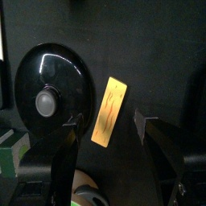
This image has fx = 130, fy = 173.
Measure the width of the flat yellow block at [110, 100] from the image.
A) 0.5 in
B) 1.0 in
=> B
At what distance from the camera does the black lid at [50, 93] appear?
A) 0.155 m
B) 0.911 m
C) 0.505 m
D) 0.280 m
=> A
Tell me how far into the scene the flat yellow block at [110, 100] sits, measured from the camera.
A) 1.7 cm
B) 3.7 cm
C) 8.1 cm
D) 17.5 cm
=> D
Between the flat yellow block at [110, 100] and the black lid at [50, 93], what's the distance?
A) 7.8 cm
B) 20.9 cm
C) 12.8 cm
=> A
